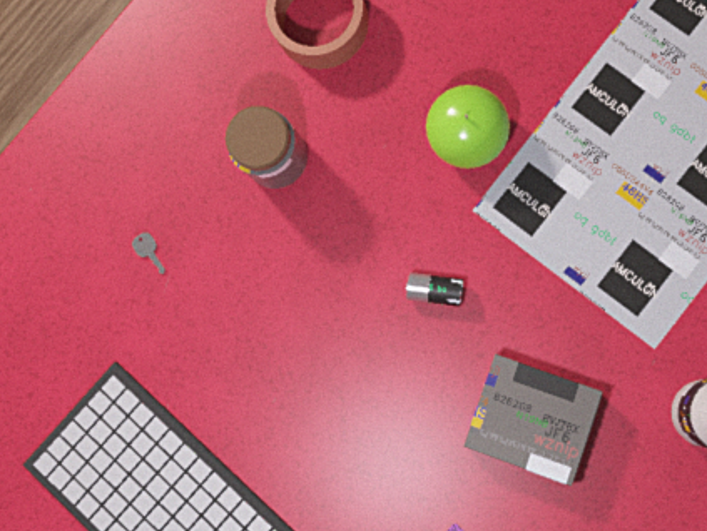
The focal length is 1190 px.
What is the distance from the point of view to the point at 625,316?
1.094 meters

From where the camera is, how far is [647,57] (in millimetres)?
1117

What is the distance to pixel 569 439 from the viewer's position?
1.053 m

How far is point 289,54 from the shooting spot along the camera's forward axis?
113.8cm

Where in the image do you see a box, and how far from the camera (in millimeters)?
(534, 419), 1059 millimeters

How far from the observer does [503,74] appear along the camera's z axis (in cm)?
113.3

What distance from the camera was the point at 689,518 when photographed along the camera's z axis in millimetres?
1068

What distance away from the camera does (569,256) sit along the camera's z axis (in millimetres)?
1106

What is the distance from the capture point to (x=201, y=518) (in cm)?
110.7
